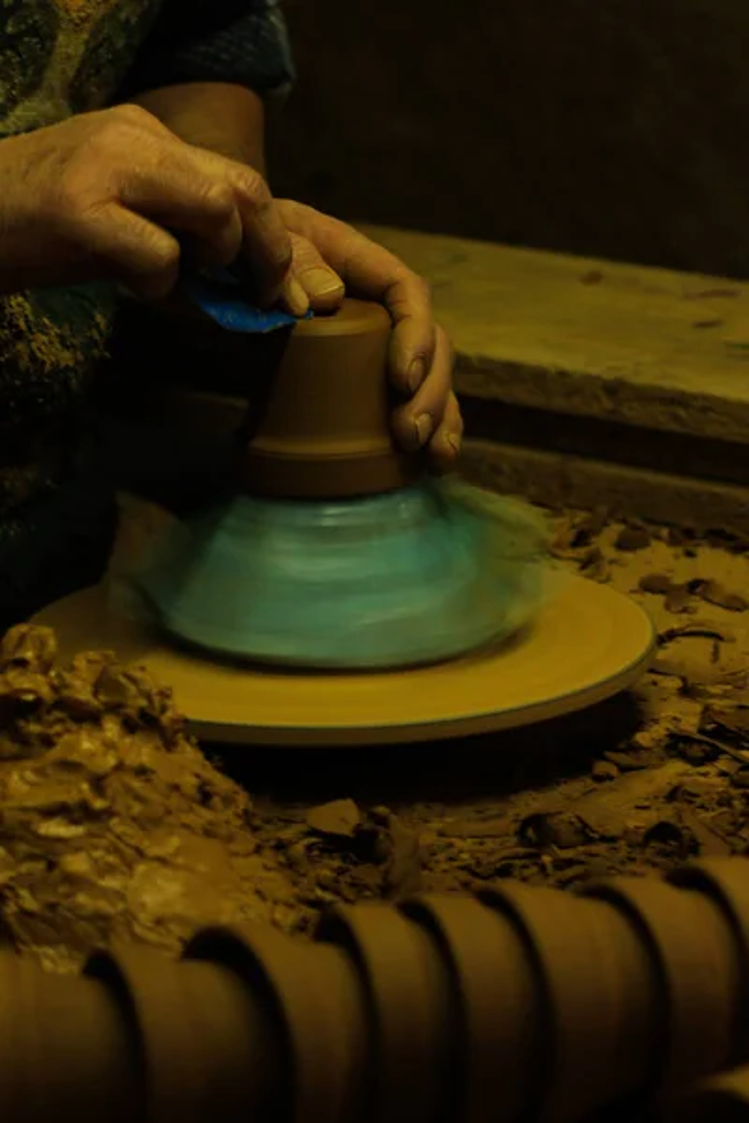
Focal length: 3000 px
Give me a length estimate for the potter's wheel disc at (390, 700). 0.28 m
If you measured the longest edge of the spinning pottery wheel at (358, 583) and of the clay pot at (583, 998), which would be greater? the spinning pottery wheel
